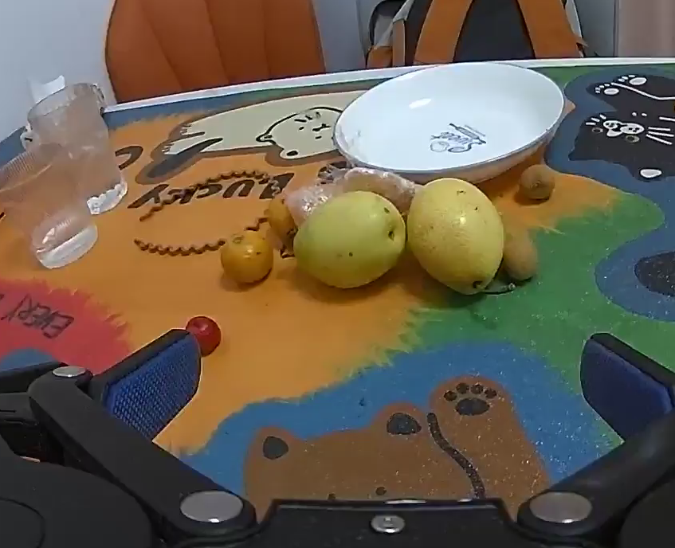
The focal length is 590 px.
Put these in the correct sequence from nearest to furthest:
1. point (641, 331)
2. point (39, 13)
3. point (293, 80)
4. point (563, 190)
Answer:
1. point (641, 331)
2. point (563, 190)
3. point (293, 80)
4. point (39, 13)

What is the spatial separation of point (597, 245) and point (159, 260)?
0.36 meters

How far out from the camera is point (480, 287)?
0.36 m

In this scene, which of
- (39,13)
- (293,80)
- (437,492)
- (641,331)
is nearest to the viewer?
(437,492)

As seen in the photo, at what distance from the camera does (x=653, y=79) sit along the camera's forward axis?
1.757 feet

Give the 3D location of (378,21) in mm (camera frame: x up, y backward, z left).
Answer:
(440, -969, -67)

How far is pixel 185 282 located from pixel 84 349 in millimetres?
100

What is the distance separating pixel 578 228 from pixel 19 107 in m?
1.02

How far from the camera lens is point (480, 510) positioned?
6.1 cm

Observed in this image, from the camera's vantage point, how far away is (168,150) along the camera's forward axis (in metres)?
0.68

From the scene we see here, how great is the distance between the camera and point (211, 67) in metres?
1.27

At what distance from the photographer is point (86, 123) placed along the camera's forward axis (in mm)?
544

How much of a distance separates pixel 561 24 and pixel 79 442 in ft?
2.94

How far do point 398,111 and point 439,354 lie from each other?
298 mm

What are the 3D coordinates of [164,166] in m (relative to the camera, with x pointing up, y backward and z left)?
(0.118, -0.650, 0.199)

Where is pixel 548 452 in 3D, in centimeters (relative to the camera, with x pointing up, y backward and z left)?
(-9.4, -28.2, -10.5)

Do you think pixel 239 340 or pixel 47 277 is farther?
pixel 47 277

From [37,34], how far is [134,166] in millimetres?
590

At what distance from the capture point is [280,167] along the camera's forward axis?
57.7cm

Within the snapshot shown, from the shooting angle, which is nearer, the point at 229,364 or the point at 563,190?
the point at 229,364

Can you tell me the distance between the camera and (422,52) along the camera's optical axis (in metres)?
0.87

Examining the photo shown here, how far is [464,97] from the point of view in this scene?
1.833 ft

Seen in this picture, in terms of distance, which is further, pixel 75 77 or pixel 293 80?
pixel 75 77
